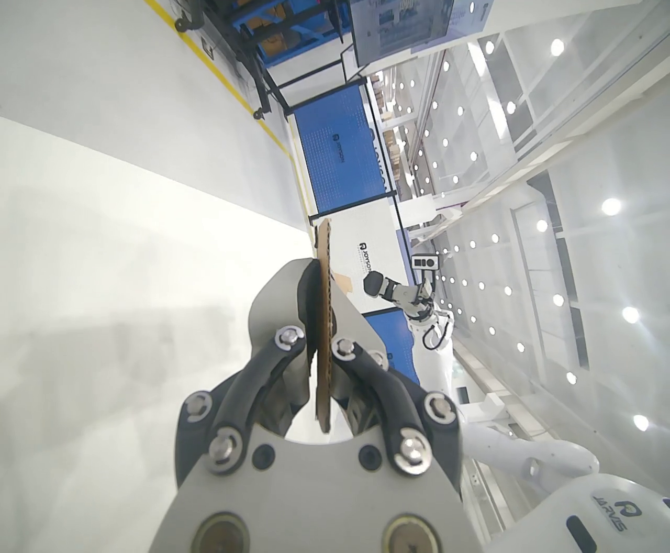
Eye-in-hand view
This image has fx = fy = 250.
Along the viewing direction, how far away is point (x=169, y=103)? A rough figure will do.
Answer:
Point (x=169, y=103) sits about 1.2 metres away.
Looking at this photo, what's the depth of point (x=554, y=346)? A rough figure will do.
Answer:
Roughly 4.4 metres from the viewpoint.
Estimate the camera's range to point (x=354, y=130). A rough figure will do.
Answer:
Point (x=354, y=130) sits about 3.2 metres away.
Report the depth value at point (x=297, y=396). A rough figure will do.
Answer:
That's 0.1 metres.
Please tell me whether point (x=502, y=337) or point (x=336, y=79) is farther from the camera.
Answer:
Probably point (x=502, y=337).
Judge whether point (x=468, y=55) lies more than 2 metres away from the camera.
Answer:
yep
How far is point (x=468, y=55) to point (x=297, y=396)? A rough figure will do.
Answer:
The distance is about 6.3 metres.
